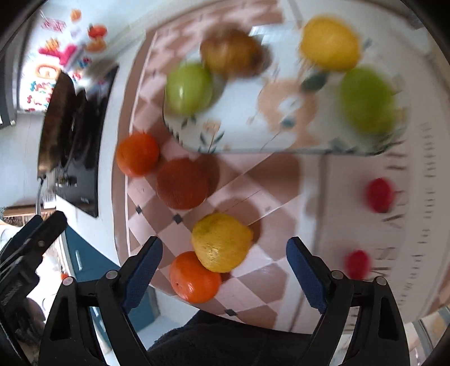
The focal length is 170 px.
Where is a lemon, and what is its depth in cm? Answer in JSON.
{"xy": [221, 240], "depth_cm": 14.2}
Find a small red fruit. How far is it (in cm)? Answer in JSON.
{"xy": [358, 260], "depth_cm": 11.5}
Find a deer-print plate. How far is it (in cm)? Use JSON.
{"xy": [264, 112], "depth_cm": 16.0}
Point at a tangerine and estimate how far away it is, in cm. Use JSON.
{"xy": [193, 282], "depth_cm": 15.7}
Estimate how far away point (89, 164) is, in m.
0.337
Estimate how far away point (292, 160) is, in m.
0.159
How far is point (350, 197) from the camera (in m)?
0.135
